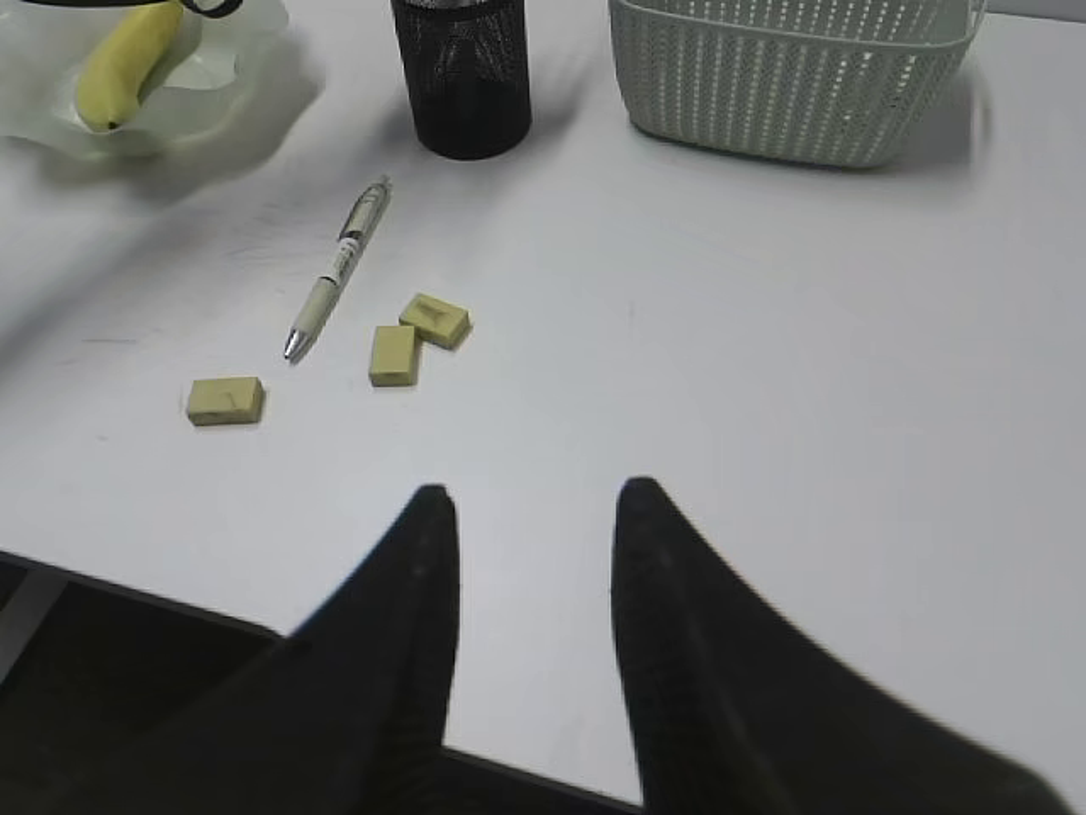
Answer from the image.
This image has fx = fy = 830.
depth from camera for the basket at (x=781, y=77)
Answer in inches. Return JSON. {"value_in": 17.2}
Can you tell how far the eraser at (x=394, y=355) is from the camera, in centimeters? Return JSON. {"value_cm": 39.8}
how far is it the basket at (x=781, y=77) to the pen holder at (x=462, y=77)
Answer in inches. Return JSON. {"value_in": 6.8}
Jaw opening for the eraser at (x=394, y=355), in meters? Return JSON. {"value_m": 0.022}
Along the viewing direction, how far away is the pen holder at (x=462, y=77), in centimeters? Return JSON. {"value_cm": 46.8}
